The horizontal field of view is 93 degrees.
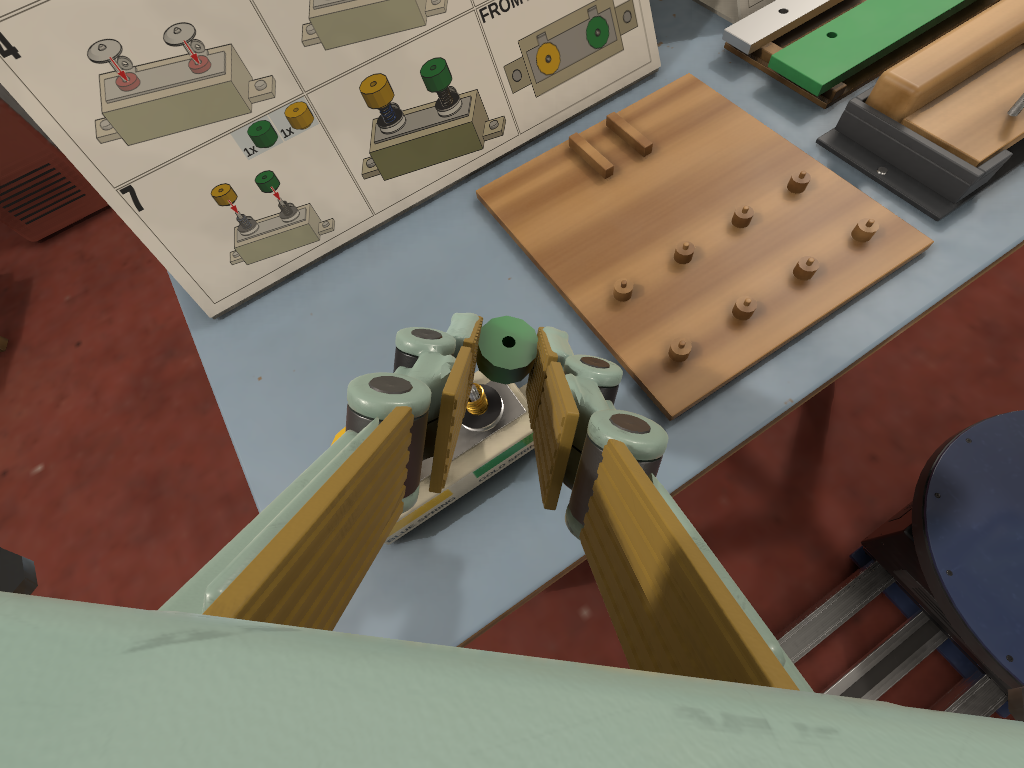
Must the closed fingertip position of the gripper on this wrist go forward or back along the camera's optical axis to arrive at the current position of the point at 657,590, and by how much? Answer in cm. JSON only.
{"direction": "back", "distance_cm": 10.9}

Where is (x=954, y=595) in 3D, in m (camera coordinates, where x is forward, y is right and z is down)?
(0.730, 0.661, 0.316)

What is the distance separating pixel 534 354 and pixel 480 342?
2.4 centimetres

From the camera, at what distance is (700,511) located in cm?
107.2

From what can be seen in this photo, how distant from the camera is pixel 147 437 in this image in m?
1.327

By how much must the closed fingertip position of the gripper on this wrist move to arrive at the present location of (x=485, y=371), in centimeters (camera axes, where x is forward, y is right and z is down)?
(1.3, -0.8, -0.1)

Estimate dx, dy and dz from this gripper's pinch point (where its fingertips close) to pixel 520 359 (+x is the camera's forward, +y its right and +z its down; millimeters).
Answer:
(6, 7, -6)

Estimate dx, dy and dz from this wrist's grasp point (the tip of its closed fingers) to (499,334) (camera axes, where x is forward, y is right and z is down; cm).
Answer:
(1.0, -0.2, -1.7)

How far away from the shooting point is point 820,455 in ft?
3.581

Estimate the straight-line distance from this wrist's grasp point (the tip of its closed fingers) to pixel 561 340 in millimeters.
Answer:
27

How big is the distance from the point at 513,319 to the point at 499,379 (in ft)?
0.089

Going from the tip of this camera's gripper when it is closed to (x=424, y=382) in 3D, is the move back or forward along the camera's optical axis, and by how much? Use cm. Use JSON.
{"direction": "back", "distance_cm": 6.1}

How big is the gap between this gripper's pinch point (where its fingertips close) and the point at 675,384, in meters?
0.135

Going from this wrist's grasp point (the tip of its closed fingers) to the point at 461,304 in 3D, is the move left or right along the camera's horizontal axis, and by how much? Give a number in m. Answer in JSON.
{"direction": "left", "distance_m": 0.032}

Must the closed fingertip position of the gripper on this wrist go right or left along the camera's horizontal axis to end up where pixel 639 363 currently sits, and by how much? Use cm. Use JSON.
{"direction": "right", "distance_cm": 8.1}

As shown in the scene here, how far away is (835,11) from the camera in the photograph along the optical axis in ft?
1.387

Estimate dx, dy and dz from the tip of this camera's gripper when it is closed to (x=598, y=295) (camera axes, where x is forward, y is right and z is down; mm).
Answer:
(124, 60, -54)

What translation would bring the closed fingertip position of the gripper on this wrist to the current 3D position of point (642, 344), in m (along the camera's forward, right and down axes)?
(0.104, 0.084, -0.020)

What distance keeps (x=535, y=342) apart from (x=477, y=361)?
2.7cm

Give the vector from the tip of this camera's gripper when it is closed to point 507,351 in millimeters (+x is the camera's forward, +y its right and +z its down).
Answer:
(7, 1, -9)
